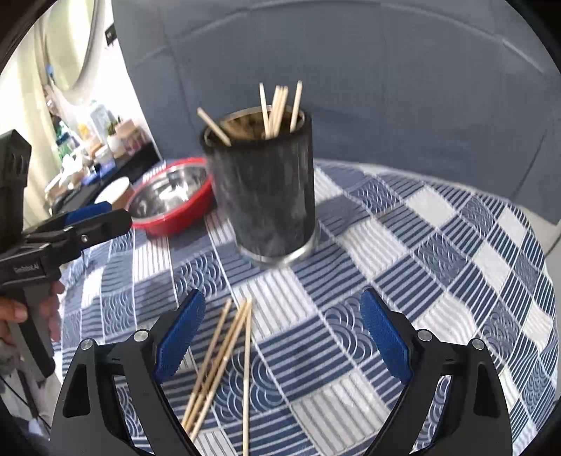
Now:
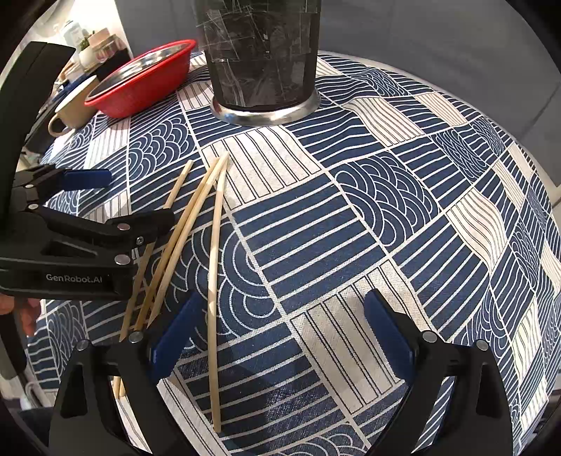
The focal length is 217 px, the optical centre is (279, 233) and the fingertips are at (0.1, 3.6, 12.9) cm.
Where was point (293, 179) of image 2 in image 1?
[297, 318]
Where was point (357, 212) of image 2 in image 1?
[338, 340]
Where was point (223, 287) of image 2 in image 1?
[252, 388]
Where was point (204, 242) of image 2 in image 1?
[240, 361]
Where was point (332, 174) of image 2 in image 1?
[323, 314]
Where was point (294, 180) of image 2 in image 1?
[297, 320]
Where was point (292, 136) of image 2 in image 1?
[297, 282]
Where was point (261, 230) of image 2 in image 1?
[275, 354]
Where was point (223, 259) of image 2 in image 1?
[252, 372]
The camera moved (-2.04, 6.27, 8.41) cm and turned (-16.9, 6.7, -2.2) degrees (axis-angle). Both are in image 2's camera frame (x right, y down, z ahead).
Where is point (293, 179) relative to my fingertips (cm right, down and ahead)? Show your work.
Same point in image 1: (297, 318)
Lens distortion: too large to triangulate
Depth: about 15.1 cm
Right of the camera = (x - centre x) * depth / focal length = (293 - 279) * 15.1 / 217 = 1.0 cm
Down from the camera = (y - centre y) * depth / focal length = (179 - 233) * 15.1 / 217 = -3.8 cm
From the fingertips = (right, down, depth) - fingertips = (1.0, -3.8, 15.1) - (0.1, 3.6, 12.9) = (0.9, -7.4, 2.2) cm
Between the fingers? no
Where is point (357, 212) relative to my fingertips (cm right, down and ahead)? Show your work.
Same point in image 1: (338, 340)
Lens distortion: too large to triangulate
Depth: about 13.9 cm
Right of the camera: about 5.3 cm
Down from the camera: about -1.4 cm
From the fingertips = (right, down, depth) - fingertips = (5.3, -1.4, 13.9) - (0.1, 3.6, 12.9) = (5.2, -5.0, 1.0) cm
Between the fingers? no
